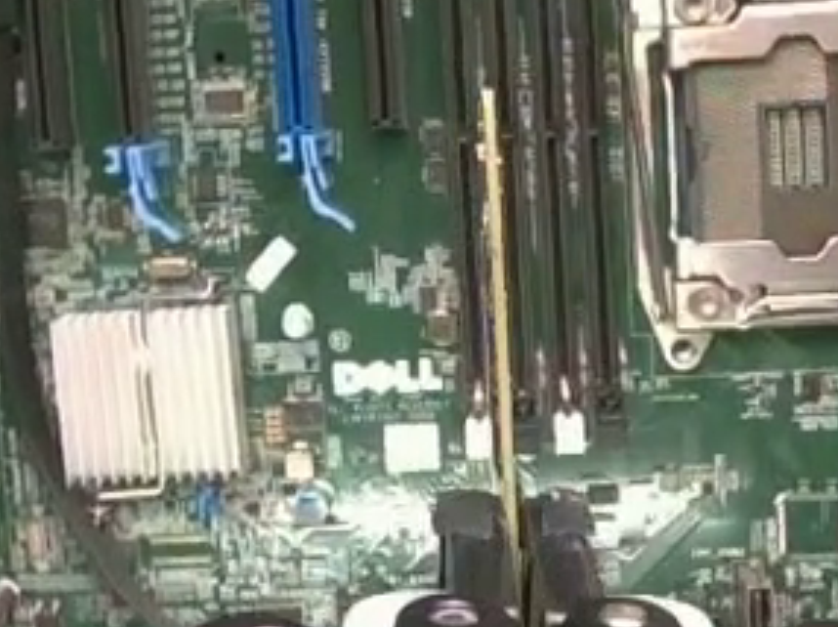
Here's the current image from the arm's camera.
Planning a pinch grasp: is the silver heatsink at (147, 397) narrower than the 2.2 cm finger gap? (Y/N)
N

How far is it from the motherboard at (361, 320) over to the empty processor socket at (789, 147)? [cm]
11.1 cm

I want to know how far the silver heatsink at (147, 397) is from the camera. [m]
0.282 m

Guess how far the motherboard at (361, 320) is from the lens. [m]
0.285 m

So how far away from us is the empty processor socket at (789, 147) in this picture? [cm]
27.2 cm

